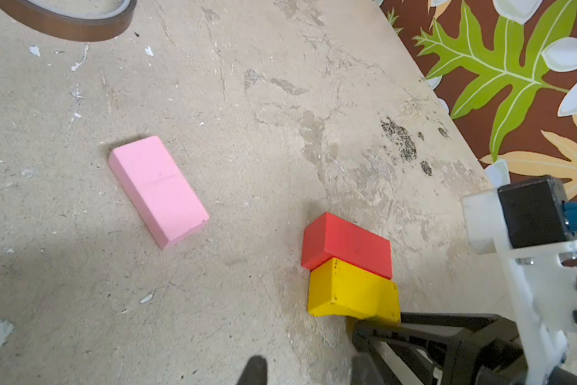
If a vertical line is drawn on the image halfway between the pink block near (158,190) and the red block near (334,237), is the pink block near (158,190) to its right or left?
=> left
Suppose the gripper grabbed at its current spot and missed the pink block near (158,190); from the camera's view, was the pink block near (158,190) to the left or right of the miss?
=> left
